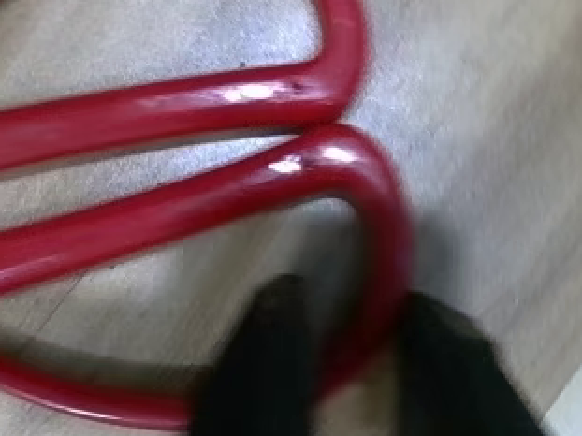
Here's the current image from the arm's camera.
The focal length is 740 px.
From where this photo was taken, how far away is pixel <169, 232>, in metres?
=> 0.114 m.
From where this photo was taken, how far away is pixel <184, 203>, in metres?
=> 0.113 m.
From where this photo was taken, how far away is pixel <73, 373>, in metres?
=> 0.119 m.
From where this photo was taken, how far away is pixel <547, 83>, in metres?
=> 0.114 m.
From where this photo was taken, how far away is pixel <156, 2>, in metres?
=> 0.119 m.
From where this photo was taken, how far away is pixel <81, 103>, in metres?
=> 0.112 m.
